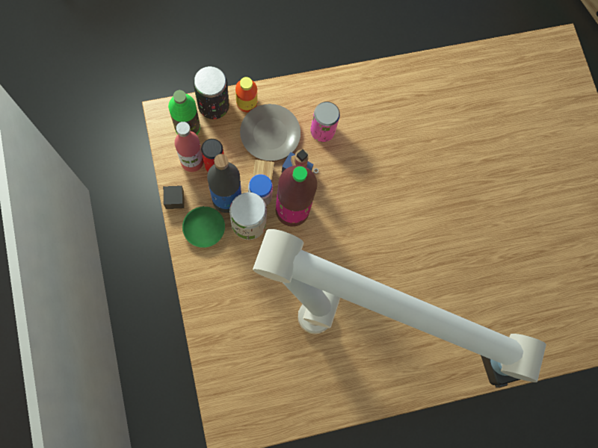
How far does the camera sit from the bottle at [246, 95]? 173 cm
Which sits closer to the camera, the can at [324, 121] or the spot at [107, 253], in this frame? The can at [324, 121]
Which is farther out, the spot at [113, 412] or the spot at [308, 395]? The spot at [113, 412]
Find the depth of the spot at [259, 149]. 178 cm
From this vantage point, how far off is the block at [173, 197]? 170 cm
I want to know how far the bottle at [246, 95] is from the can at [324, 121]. 21 cm
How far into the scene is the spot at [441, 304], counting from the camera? 172 cm
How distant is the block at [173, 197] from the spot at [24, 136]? 40 cm
